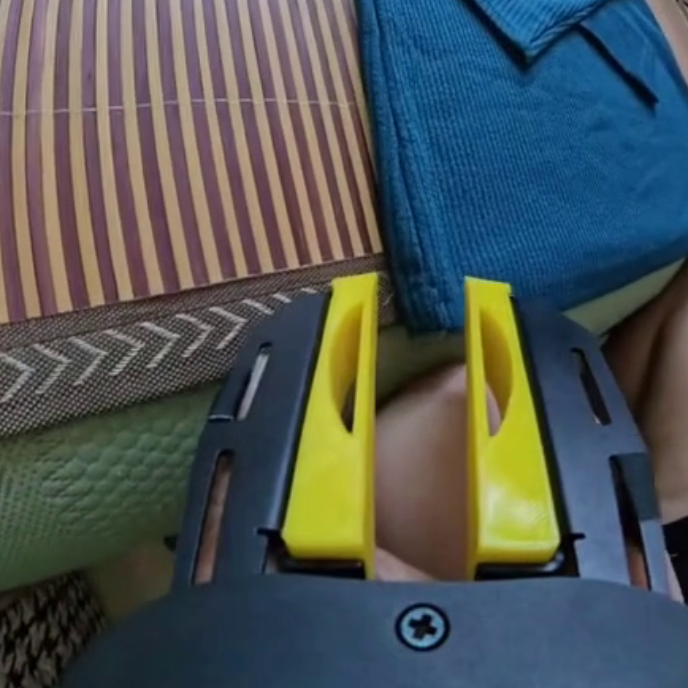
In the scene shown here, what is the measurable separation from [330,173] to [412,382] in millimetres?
117

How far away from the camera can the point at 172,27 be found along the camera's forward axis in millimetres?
173

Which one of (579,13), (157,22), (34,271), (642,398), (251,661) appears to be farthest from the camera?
(642,398)

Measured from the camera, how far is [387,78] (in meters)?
0.211

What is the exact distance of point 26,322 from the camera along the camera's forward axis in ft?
0.461

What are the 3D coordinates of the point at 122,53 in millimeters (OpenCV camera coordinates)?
(-106, -126, 163)

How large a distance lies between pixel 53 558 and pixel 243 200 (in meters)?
0.188

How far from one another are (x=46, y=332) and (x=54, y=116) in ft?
0.288

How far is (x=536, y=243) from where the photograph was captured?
0.272 metres

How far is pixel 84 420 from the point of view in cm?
15.4

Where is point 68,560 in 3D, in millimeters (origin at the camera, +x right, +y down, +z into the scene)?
(-135, 107, 183)

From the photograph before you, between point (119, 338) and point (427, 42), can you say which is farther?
point (427, 42)

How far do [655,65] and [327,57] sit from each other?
53.4cm

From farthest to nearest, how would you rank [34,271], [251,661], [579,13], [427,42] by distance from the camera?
[579,13], [427,42], [34,271], [251,661]

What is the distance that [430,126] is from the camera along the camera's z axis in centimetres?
23.5

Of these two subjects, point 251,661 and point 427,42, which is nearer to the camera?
point 251,661

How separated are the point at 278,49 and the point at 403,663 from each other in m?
0.244

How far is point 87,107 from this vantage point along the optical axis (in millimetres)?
156

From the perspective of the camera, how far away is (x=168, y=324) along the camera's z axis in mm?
168

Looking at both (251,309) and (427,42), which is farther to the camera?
(427,42)

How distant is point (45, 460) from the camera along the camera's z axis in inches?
5.88

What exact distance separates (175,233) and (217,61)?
90 mm

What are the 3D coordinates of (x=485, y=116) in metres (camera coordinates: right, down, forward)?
(0.093, -0.153, 0.263)
